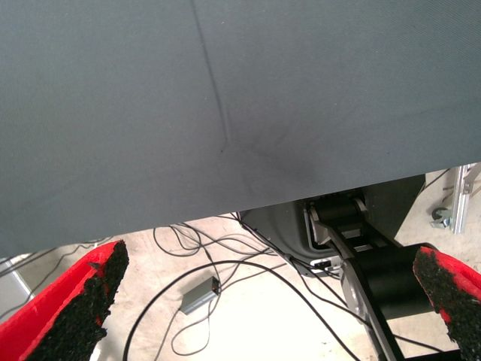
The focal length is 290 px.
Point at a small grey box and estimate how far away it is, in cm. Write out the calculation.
Location: (204, 292)
Opposite edges: (194, 288), (204, 303)
Apparent size = √((204 - 194)² + (303 - 288)²) = 18 px
Real size ≈ 10.1 cm
Depth = focal length · real size / apparent size = 290 · 10.1 / 18 = 162.7 cm
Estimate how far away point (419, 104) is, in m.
0.266
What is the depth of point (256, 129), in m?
0.271
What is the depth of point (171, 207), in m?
0.304
